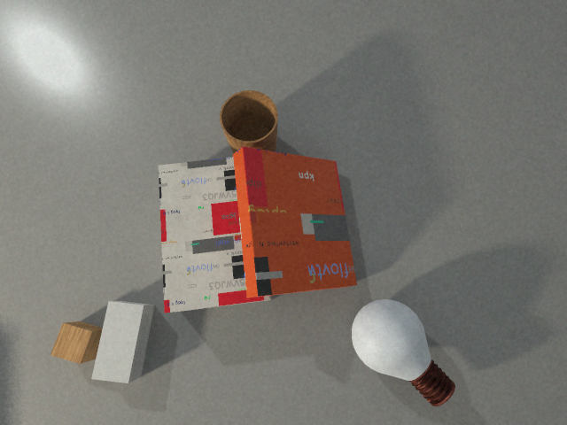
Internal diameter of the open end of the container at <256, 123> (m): 0.05
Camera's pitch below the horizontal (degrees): 76
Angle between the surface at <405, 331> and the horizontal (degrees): 16
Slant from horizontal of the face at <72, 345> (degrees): 0
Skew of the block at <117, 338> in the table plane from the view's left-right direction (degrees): 84
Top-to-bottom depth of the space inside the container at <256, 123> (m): 0.05
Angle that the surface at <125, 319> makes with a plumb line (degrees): 90
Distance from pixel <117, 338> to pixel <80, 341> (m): 0.03
